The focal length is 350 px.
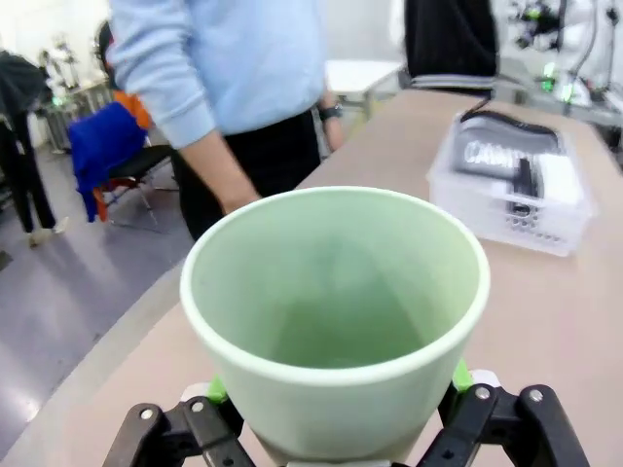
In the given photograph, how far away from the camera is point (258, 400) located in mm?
77

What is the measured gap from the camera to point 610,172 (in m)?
0.541

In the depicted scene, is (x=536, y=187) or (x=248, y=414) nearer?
(x=248, y=414)

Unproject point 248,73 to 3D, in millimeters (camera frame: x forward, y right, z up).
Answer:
(522, -115, 293)

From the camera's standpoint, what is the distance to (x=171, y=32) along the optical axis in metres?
0.407

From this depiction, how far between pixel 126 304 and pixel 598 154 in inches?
75.87

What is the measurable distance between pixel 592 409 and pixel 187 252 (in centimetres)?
186.9

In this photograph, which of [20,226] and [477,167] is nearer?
[477,167]

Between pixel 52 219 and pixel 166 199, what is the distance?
3.154 ft

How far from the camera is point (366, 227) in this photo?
0.128m

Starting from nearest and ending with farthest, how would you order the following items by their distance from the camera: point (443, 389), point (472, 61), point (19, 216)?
1. point (443, 389)
2. point (472, 61)
3. point (19, 216)

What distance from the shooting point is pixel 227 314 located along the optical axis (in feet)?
0.380

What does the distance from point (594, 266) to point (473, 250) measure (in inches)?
16.09

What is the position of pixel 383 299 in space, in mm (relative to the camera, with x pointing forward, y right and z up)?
(140, 26, -20)

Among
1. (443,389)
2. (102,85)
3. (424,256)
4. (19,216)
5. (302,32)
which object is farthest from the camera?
(102,85)

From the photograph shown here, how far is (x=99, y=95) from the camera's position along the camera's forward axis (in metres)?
3.372

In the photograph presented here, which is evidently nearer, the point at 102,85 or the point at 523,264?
the point at 523,264

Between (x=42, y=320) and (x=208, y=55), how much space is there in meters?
1.818

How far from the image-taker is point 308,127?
68.5 centimetres

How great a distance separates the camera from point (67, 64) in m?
3.343

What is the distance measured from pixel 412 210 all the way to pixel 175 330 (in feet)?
1.026

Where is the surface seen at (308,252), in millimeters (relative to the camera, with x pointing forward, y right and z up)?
(135, -4, -1)

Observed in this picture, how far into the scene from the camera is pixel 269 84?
0.549m
